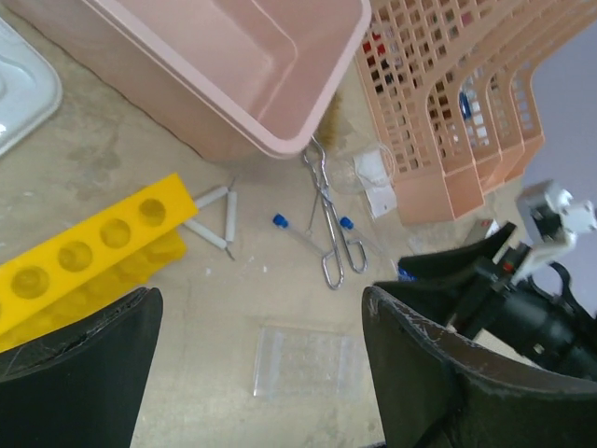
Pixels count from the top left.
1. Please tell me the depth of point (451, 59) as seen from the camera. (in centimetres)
48.8
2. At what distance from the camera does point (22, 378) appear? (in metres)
0.065
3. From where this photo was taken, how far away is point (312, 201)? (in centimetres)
52.1
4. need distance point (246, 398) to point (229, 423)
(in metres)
0.031
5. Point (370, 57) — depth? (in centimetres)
57.7
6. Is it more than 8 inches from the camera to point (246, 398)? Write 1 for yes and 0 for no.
1
